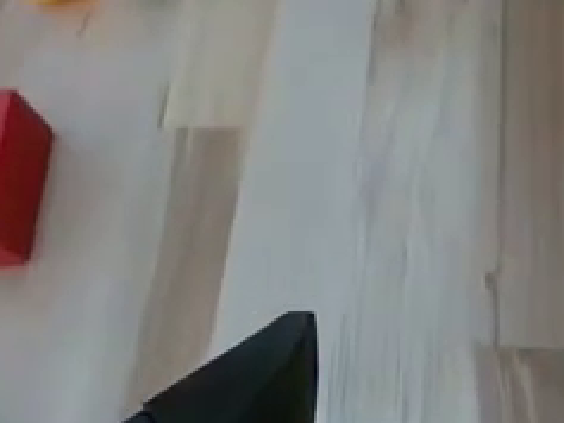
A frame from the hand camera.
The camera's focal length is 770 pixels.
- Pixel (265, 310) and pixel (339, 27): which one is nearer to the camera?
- pixel (265, 310)
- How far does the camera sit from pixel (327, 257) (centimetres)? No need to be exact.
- 28 cm
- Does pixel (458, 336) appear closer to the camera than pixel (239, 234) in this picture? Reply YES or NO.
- YES
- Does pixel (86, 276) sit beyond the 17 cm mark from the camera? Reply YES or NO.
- YES
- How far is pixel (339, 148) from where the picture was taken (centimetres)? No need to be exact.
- 30 cm
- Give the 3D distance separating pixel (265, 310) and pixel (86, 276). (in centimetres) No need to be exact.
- 7 cm
